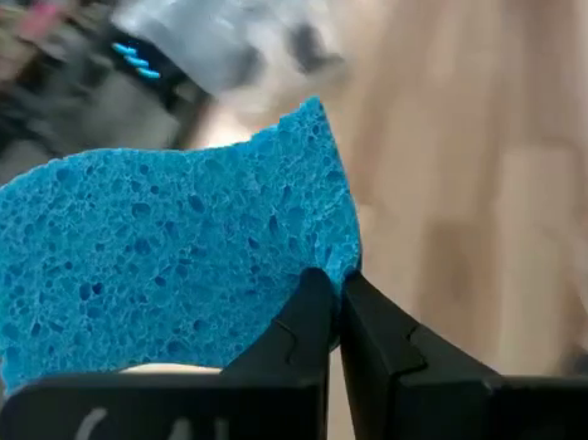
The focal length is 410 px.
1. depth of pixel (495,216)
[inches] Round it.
I'd estimate 9in.
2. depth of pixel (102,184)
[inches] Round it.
I'd estimate 5in.
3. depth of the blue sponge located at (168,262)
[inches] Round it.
I'd estimate 5in.
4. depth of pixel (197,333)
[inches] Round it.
I'd estimate 5in.
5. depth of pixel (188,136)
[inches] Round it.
I'd estimate 20in.
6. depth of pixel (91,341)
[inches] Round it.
I'd estimate 5in.
